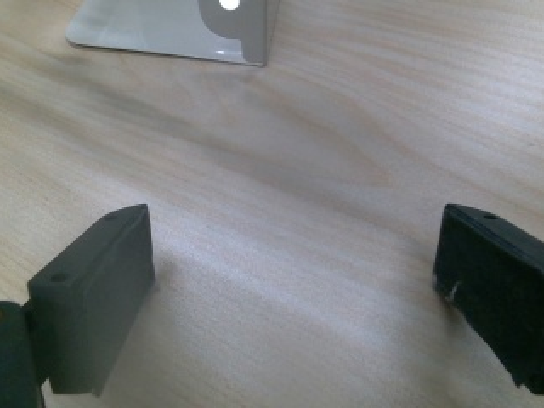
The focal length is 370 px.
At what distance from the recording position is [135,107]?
0.132m

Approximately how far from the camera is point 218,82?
0.456ft

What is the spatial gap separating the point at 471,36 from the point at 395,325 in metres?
0.127

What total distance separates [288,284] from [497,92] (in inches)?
4.28

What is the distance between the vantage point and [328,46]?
0.150 meters

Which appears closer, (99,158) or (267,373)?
(267,373)

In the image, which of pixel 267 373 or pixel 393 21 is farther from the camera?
pixel 393 21

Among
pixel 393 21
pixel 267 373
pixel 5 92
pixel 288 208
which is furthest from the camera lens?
pixel 393 21

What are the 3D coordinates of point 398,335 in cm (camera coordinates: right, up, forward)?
(3.3, -3.4, 9.7)

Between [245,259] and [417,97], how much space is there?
88mm

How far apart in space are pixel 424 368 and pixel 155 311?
0.070 metres

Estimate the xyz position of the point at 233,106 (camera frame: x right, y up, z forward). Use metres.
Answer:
(-0.014, 0.035, 0.134)

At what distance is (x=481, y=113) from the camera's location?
13.4cm

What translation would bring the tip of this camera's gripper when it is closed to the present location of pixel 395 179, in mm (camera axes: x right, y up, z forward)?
(34, 14, 7)

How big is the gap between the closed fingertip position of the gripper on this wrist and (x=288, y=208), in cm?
0.5

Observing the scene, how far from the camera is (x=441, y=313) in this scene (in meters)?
0.100

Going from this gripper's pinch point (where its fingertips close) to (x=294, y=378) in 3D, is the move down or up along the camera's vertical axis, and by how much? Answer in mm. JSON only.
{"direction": "down", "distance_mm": 37}

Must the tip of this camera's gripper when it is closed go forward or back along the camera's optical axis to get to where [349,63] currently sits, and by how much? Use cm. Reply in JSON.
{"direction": "forward", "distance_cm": 3.3}

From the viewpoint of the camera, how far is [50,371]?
0.060 metres

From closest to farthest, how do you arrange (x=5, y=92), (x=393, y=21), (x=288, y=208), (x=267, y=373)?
(x=267, y=373) < (x=288, y=208) < (x=5, y=92) < (x=393, y=21)

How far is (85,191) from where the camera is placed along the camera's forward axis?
115 millimetres

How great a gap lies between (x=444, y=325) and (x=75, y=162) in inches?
4.79

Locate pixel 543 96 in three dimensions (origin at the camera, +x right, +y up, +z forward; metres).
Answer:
(0.101, 0.040, 0.139)

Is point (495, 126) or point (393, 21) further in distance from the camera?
point (393, 21)

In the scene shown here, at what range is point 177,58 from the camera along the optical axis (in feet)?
0.476

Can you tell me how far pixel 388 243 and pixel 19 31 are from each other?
0.170 meters

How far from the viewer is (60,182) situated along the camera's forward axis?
0.382ft
